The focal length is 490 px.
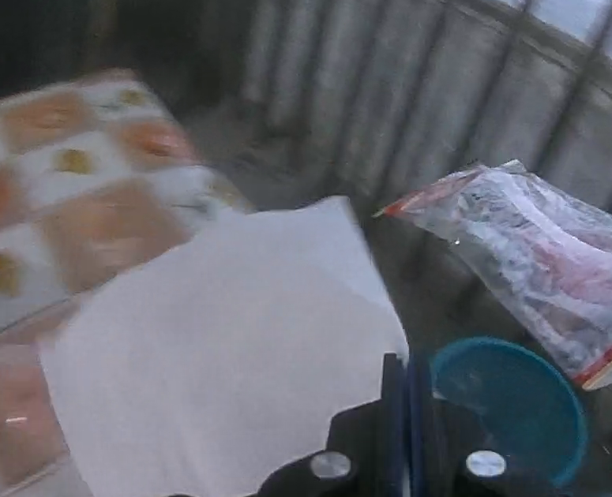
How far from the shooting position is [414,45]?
36.40 inches

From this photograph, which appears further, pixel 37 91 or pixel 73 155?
pixel 37 91

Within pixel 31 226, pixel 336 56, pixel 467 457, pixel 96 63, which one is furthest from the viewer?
pixel 96 63

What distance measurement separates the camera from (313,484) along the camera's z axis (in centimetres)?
7.2

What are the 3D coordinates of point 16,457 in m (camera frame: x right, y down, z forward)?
(-0.158, 0.106, 0.206)

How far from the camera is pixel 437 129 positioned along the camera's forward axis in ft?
3.162

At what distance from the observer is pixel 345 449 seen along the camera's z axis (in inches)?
3.32

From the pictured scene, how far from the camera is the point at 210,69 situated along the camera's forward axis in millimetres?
1461

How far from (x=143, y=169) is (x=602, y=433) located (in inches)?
36.72

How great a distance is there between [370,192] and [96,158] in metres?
0.834

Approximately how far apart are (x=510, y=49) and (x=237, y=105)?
880mm

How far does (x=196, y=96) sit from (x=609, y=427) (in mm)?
1415

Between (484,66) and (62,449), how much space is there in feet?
2.918

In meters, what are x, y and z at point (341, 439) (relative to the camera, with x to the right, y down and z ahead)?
(0.006, 0.036, 0.087)

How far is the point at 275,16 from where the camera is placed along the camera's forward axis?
1205mm

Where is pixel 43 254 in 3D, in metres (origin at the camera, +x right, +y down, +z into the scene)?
(-0.189, 0.004, 0.312)

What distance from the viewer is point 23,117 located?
431 millimetres

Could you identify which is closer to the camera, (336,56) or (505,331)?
(505,331)

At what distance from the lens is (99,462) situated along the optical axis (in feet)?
0.709

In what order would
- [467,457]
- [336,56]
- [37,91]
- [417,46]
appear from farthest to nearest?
[336,56] > [417,46] > [37,91] > [467,457]

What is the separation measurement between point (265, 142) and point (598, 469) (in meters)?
1.165

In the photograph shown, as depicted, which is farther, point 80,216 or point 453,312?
point 453,312

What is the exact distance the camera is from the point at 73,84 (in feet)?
1.624
